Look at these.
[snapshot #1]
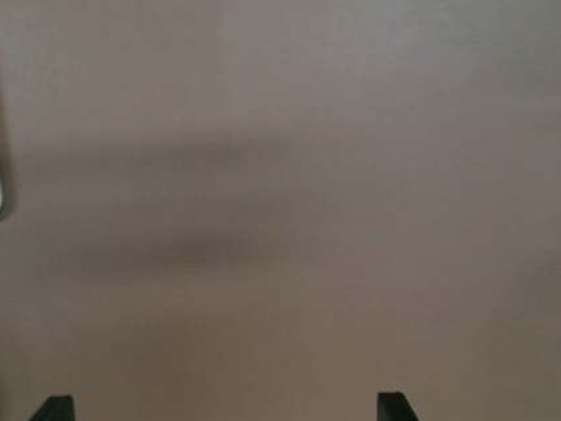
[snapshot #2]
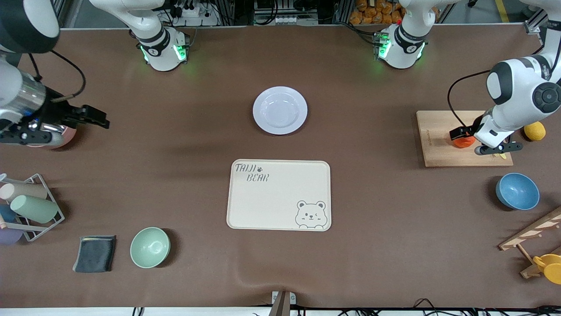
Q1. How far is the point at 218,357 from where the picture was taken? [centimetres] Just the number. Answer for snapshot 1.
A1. 56.2

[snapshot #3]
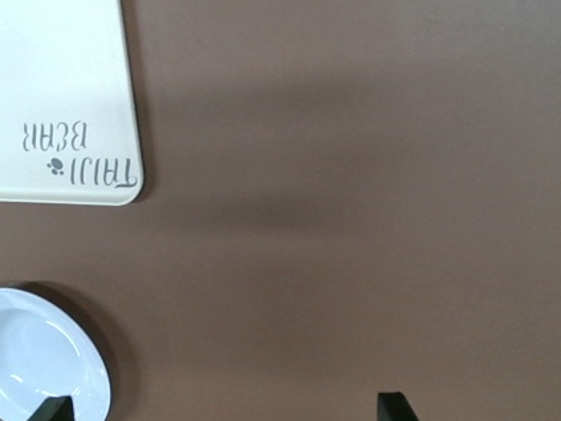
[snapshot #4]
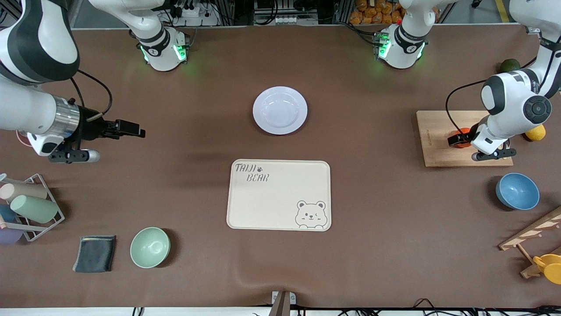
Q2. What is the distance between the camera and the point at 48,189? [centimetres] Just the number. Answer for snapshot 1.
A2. 52.3

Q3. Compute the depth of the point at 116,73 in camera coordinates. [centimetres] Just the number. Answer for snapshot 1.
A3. 49.1

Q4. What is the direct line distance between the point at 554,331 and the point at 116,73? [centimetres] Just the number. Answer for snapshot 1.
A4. 51.4

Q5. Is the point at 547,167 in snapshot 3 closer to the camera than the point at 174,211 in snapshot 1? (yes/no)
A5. Yes

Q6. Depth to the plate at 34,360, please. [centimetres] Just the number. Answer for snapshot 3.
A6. 62.8

